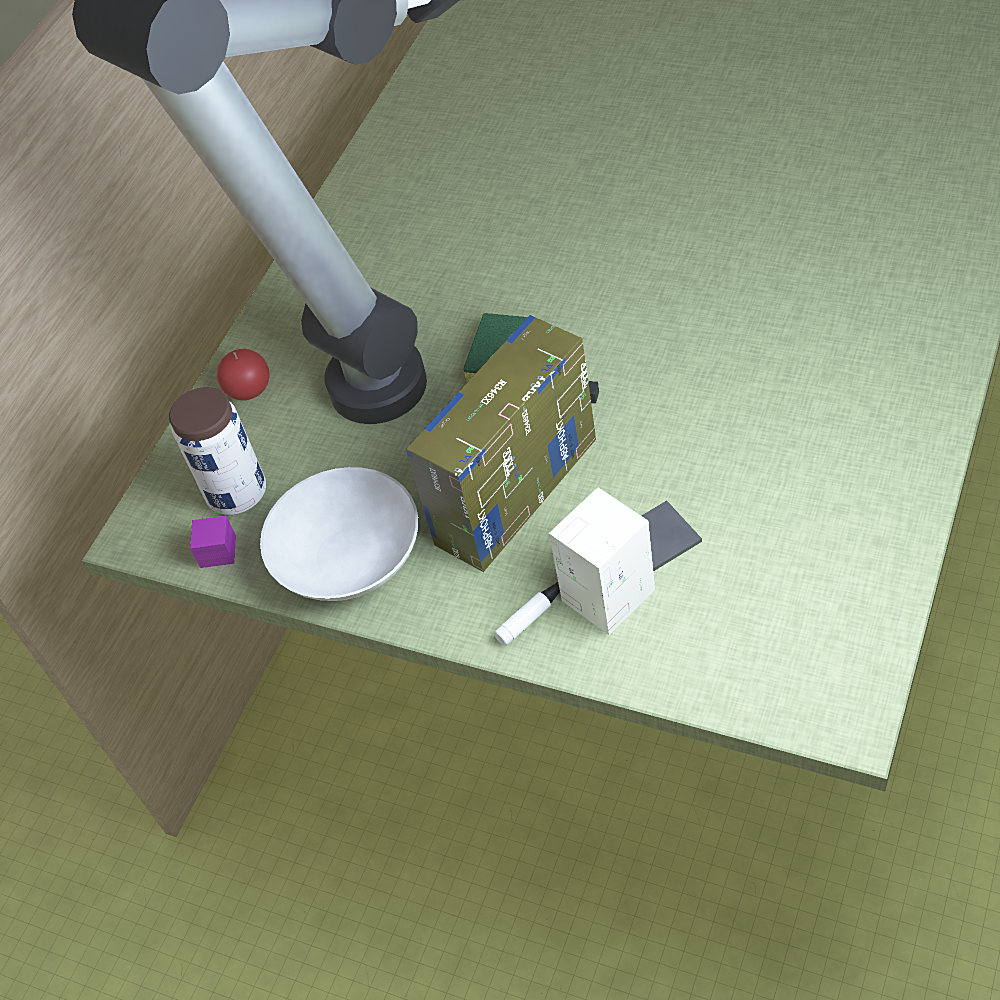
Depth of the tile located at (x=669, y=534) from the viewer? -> 1.56 m
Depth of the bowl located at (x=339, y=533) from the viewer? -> 1.63 m
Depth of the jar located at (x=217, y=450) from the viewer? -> 1.58 m
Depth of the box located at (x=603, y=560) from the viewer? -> 1.41 m
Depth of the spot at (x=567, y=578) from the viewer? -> 1.49 m
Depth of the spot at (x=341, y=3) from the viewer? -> 1.42 m
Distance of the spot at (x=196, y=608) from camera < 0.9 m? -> no
